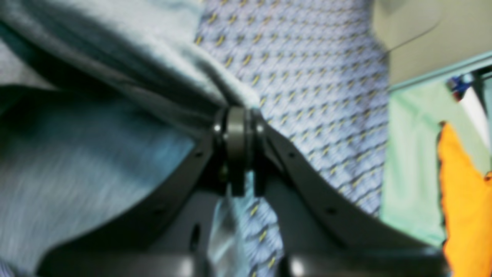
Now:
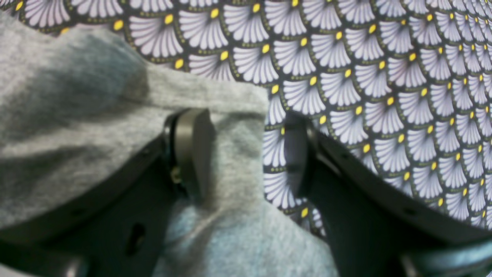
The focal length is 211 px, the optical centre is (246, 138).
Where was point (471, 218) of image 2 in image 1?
hidden
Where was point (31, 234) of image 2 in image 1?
on the gripper
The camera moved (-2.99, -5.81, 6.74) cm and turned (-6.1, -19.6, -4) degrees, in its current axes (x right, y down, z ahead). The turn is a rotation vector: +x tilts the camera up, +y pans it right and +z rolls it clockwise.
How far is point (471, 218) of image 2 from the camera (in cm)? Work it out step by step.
Match in image 1: hidden, so can't triangulate
Depth ≈ 16.1 cm
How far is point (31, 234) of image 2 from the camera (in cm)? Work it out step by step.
Match in image 1: it moves with the camera, so can't triangulate
Depth ≈ 4.5 cm
